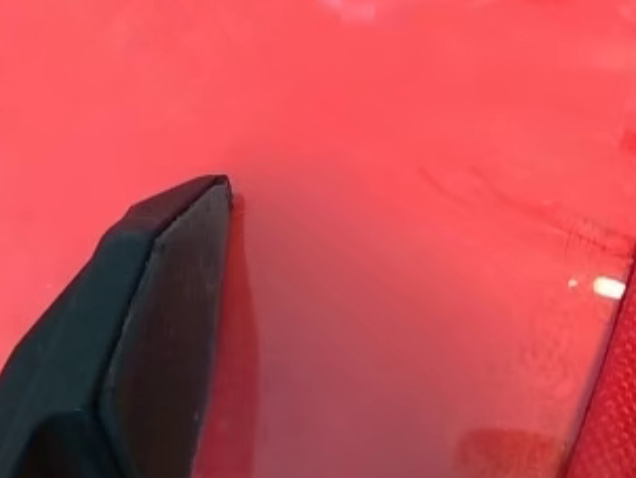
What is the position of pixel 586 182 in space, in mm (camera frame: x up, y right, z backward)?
(8, 40, -120)

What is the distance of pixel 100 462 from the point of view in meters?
0.084

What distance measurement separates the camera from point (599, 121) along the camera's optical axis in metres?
0.123

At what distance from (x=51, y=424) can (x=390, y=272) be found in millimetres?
56

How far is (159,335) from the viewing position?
0.313 feet

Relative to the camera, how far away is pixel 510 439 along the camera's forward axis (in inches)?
4.53

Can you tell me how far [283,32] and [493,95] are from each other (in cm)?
3.5

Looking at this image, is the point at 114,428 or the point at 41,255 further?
the point at 41,255

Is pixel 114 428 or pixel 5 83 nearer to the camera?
pixel 114 428

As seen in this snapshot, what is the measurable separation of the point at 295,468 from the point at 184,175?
0.150 feet

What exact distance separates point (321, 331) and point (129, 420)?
0.040 metres

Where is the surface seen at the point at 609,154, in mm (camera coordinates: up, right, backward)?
(13, 44, -121)

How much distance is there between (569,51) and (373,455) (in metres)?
0.068

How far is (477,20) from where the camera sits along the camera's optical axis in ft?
0.431

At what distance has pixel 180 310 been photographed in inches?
4.04

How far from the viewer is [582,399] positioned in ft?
0.377

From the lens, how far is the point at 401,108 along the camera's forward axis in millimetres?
128

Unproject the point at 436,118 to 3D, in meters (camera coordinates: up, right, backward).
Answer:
(0.019, 0.018, -0.127)

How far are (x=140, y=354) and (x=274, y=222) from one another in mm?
40

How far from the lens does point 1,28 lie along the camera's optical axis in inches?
5.45

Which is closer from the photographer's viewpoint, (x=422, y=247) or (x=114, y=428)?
(x=114, y=428)
